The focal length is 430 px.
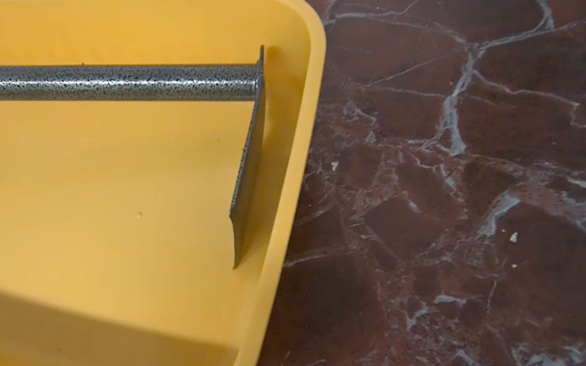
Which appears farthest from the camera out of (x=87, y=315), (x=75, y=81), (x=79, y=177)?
(x=79, y=177)

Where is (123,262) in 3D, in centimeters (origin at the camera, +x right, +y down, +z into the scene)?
(-11.2, 4.9, 26.5)

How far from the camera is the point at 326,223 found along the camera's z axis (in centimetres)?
27.7

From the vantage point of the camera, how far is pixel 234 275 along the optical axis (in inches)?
10.21

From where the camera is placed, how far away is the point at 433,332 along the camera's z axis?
9.64 inches

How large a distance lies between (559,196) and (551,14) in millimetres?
129

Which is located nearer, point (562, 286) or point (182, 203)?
point (562, 286)

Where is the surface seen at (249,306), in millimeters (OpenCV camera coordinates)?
(-26, 68, 250)

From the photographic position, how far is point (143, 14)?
294 mm

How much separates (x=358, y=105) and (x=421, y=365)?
16.1 cm

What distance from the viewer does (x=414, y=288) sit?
10.10 inches

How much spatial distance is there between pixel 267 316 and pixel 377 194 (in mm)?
132

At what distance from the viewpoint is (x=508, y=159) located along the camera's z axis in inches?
11.54

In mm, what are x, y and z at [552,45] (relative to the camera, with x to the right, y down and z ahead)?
(158, -79, 332)

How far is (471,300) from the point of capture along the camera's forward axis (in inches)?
9.95

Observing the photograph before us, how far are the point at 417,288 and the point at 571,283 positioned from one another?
7.2cm

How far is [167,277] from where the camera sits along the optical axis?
0.850ft

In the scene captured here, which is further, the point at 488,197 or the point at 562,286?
the point at 488,197

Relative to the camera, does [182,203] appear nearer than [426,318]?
No

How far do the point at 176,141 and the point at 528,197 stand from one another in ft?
0.717

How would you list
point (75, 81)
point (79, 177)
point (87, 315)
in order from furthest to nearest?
1. point (79, 177)
2. point (75, 81)
3. point (87, 315)

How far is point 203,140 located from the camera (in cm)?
30.9

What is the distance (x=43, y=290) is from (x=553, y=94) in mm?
344
